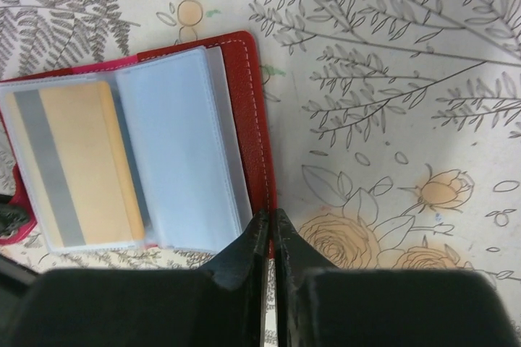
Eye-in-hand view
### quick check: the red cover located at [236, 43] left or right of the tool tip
Easy: left.

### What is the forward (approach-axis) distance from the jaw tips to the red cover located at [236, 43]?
0.049 metres more.

